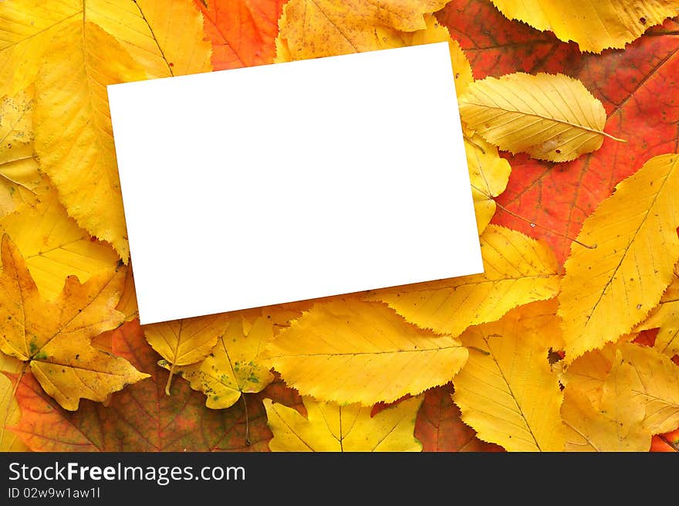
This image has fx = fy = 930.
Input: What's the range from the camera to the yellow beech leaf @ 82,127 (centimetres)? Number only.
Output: 39
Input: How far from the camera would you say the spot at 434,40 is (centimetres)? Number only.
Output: 41
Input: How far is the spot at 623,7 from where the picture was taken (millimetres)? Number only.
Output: 405
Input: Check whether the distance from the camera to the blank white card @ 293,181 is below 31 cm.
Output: no
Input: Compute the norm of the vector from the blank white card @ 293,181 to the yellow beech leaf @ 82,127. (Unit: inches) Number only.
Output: 4
